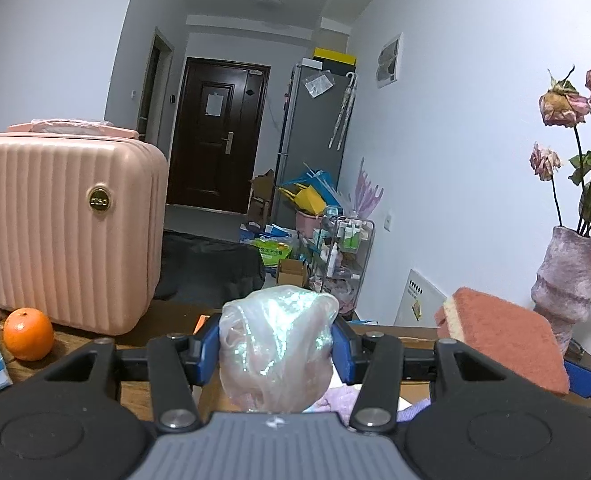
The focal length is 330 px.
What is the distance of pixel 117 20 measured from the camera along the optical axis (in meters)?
1.91

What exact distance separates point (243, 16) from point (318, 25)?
3.521ft

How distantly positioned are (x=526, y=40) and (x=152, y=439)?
128.7 cm

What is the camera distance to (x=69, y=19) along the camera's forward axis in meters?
1.80

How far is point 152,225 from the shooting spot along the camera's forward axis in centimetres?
37.6

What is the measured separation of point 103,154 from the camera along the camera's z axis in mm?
290

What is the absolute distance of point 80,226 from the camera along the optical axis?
0.998ft

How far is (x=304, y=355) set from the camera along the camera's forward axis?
121 mm

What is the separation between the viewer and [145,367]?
0.299 ft

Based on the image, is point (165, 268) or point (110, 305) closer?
point (110, 305)

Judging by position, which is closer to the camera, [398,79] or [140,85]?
[398,79]

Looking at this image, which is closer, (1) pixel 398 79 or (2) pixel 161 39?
(1) pixel 398 79

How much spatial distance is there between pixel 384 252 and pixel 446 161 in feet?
2.22

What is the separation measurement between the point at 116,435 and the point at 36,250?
0.37 m

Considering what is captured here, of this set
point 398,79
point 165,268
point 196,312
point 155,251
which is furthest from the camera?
point 398,79

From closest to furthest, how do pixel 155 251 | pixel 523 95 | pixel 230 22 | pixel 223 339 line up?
pixel 223 339, pixel 155 251, pixel 523 95, pixel 230 22

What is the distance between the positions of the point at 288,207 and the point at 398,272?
4.829 feet

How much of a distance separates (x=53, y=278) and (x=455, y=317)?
15.65 inches

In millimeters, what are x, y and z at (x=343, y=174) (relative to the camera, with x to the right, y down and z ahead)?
(419, -567, 2863)

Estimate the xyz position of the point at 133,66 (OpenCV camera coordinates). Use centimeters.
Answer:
(-142.0, -154.8, 243.5)

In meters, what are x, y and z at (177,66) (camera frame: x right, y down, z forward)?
(-1.526, -2.290, 3.781)

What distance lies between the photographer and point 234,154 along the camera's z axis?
14.808 ft

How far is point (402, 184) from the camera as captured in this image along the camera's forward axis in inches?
67.72
